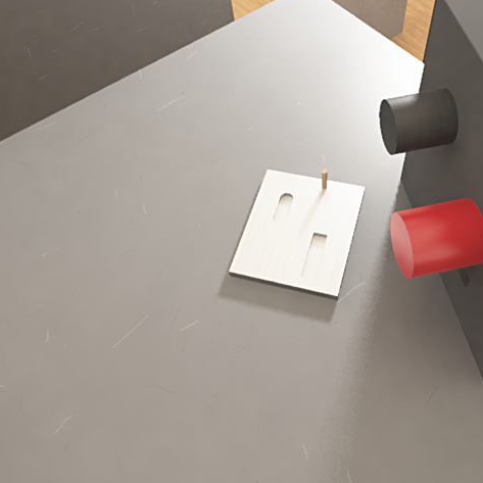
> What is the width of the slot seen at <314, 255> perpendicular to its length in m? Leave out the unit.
0.012
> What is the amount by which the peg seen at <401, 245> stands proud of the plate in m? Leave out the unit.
0.048
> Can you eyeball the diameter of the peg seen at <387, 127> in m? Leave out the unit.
0.037
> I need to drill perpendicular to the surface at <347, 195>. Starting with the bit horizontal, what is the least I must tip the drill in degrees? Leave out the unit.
90
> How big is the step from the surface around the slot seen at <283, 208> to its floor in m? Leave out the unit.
0.005
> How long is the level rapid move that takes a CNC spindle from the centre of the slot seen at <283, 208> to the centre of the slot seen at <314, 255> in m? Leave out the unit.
0.055
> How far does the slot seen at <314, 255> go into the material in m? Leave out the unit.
0.005
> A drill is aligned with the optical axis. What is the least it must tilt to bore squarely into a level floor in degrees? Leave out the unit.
33
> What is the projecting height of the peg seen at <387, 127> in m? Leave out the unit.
0.040
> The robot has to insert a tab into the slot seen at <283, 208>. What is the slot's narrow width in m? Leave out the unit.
0.012
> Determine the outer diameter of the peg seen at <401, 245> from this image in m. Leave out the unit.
0.044
